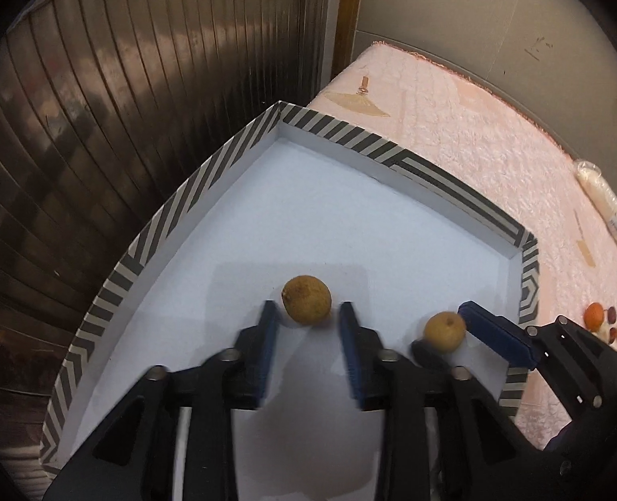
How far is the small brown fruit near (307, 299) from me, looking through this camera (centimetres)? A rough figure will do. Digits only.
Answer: 11
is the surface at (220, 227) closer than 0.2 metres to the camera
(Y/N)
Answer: Y.
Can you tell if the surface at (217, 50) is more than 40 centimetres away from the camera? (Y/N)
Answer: N.
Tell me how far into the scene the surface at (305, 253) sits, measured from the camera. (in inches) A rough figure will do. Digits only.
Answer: 6
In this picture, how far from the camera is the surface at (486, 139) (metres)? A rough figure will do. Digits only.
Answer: 0.23
